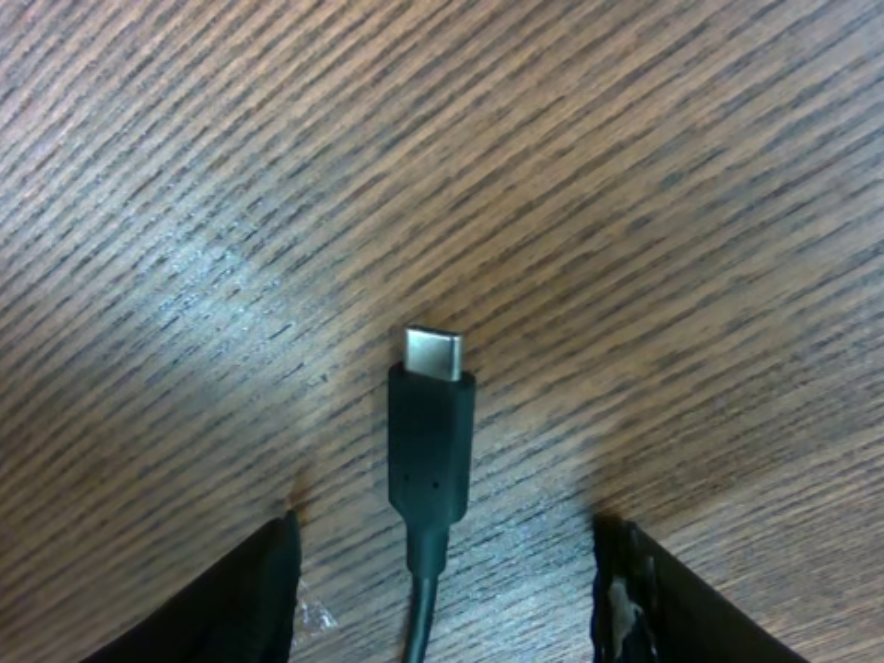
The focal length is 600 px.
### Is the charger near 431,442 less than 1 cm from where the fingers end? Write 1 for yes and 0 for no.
0

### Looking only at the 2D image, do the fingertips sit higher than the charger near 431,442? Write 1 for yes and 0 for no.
0

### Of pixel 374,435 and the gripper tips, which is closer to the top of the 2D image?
pixel 374,435

